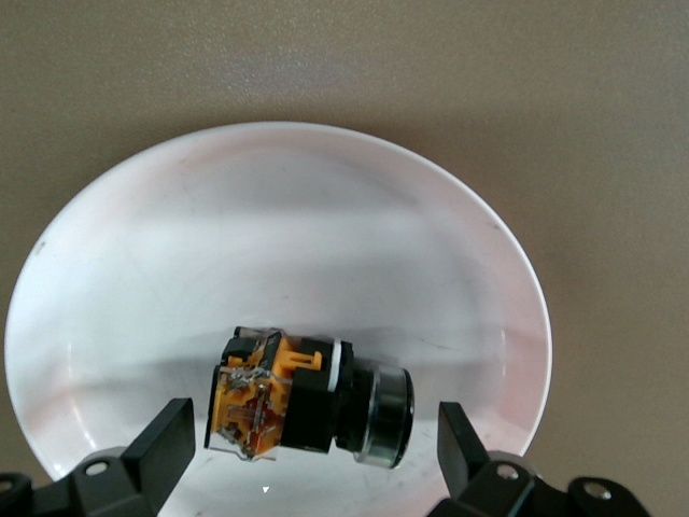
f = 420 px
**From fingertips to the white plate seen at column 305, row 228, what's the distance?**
7 centimeters.

